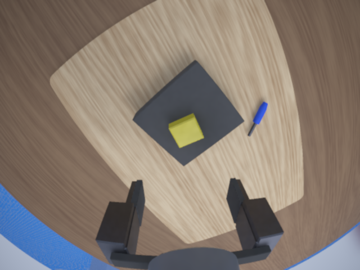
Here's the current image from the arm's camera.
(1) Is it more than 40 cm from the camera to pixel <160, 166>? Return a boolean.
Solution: False
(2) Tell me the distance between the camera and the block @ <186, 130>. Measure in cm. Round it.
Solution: 16
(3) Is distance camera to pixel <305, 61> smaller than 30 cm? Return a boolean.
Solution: True
